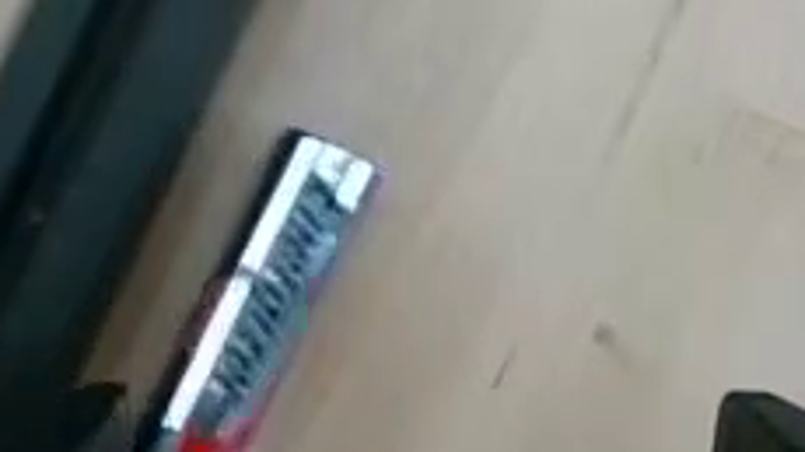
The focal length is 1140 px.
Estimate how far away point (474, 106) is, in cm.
13.5
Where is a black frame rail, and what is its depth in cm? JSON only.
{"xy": [106, 131], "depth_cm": 12.2}
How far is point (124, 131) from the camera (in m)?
0.12
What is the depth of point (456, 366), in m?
0.13
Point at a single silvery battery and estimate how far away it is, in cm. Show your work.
Pixel: (253, 338)
Opposite edges: (189, 323), (289, 366)
Size in pixels = √((289 - 189)² + (366 - 323)²) = 109 px
True size ≈ 1.2 cm
Depth = focal length × true size / size in pixels = 1140 × 1.2 / 109 = 12.6 cm
